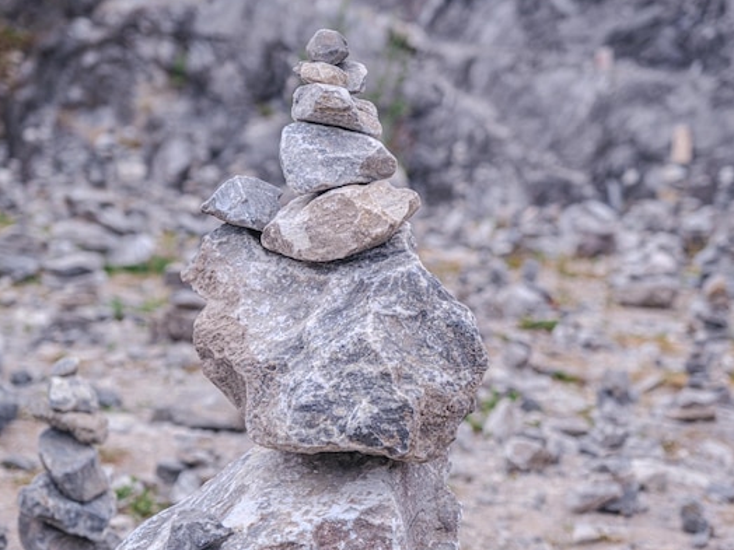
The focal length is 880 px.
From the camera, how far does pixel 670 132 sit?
74.1 ft

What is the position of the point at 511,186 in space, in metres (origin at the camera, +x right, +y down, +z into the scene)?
(3.79, -2.30, 23.02)

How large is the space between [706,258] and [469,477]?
1111 cm

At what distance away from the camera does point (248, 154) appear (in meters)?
23.1

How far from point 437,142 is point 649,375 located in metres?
12.6

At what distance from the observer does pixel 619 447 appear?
9509 millimetres

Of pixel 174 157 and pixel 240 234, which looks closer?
pixel 240 234

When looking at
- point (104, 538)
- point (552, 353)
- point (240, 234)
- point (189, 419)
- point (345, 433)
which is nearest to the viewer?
point (345, 433)

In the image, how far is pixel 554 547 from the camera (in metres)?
7.37

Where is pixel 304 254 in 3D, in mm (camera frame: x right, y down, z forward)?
(-332, -112, 4704)

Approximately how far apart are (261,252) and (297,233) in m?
0.34

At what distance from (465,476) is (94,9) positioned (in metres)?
19.8

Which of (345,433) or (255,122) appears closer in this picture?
(345,433)

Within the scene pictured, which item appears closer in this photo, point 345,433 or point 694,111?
point 345,433

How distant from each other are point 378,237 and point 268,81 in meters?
20.0

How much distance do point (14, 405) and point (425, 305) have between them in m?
6.02

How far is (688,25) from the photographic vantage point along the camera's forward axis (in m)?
22.8

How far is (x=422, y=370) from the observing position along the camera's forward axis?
14.1 ft

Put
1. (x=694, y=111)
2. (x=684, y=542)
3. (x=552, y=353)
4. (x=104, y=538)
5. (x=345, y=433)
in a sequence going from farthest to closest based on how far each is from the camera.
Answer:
1. (x=694, y=111)
2. (x=552, y=353)
3. (x=684, y=542)
4. (x=104, y=538)
5. (x=345, y=433)

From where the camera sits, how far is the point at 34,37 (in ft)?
79.5

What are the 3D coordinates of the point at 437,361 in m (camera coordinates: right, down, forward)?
(0.35, 0.43, 4.37)

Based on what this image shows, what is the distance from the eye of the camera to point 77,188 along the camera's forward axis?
2181 cm

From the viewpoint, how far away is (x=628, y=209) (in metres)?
22.1
